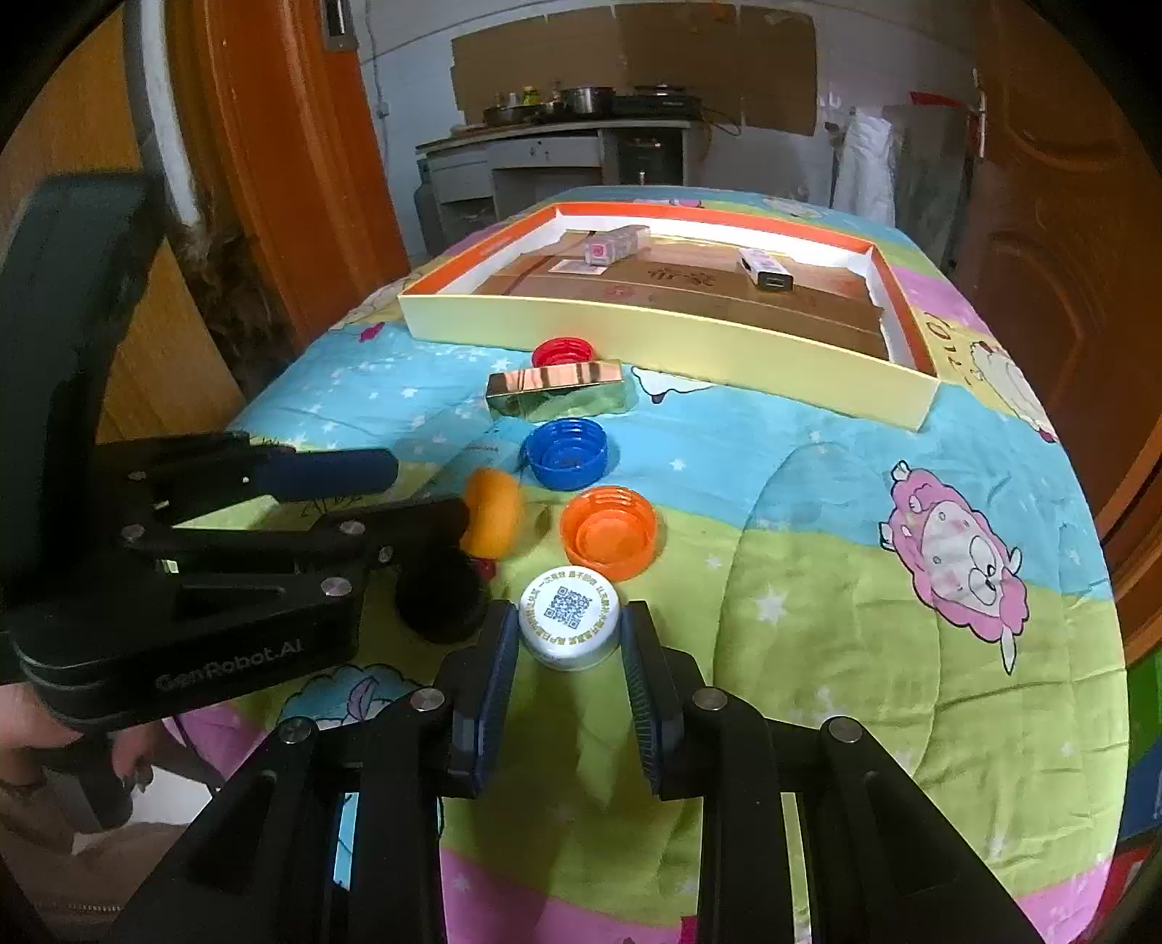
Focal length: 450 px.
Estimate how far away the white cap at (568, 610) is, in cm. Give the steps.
Physical size ≈ 3.1 cm
Edges: (559, 566), (582, 669)
Size in pixels = √((582 - 559)² + (669 - 566)²) = 106 px
Depth = focal length · physical size / size in pixels = 450 · 3.1 / 106 = 13.2 cm
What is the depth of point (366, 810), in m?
0.048
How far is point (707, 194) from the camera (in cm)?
51.3
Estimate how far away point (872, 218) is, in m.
0.954
